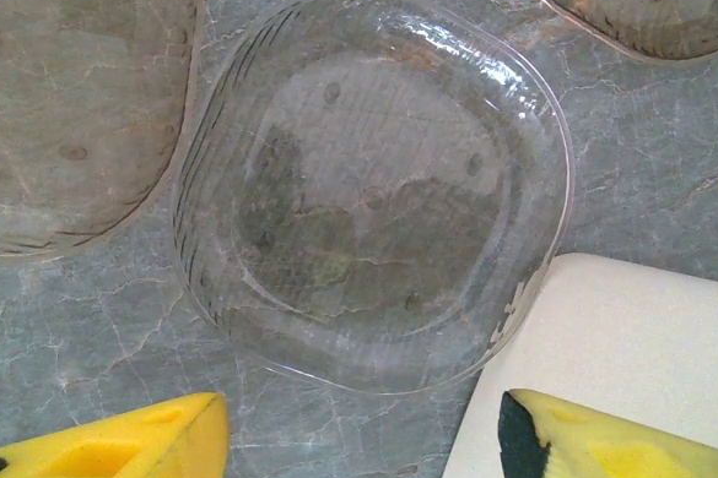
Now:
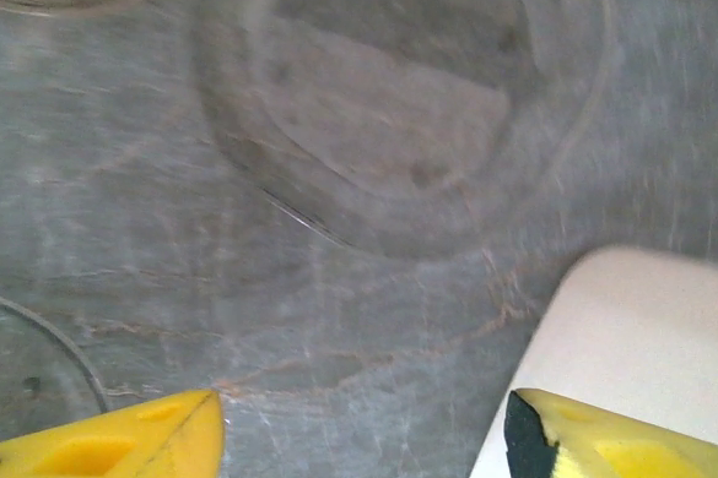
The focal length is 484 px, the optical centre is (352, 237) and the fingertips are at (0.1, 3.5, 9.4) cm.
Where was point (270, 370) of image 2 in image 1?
out of view
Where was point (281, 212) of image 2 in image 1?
[286, 369]
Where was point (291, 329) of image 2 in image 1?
[318, 461]
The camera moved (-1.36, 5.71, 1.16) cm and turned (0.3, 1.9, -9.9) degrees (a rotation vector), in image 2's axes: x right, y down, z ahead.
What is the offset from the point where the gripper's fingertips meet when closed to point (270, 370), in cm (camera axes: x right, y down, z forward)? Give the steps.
Same point in image 1: out of view, so can't triangulate
Depth by eye: about 19.8 cm
Right of the camera = (x - centre x) * depth / focal length = (270 - 352) * 19.8 / 484 = -3.4 cm
Down from the camera = (y - centre y) * depth / focal length = (370 - 237) * 19.8 / 484 = 5.4 cm
Offset = (right, down, depth) - fingertips = (-3.4, 5.4, 19.8) - (0.1, 3.5, 9.4) = (-3.5, 1.9, 10.4) cm
Between the fingers? no
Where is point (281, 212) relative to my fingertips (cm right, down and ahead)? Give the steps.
Same point in image 1: (286, 369)
Lens distortion: small
Without the rotation = (286, 369) rotated by (-0.3, -1.9, 9.9) degrees = (247, 358)
Disparity in y = 358 - 212 = 146 px
Pixels from centre = 358 - 237 = 121 px
Depth = (focal length * move down - pixels from centre * move ahead) / disparity = (484 * 5.71 - 121 * 1.16) / 146 = (2763.64 - 140.36) / 146 = 2623.28 / 146 = 18.0 cm
Right of the camera = (x - centre x) * depth / focal length = (281 - 352) * 18.0 / 484 = -2.6 cm
Down from the camera = (y - centre y) * depth / focal length = (212 - 237) * 18.0 / 484 = -0.9 cm
Offset = (right, down, depth) - fingertips = (-2.6, -0.9, 18.0) - (0.1, 3.5, 9.4) = (-2.7, -4.4, 8.6) cm
Between the fingers? no
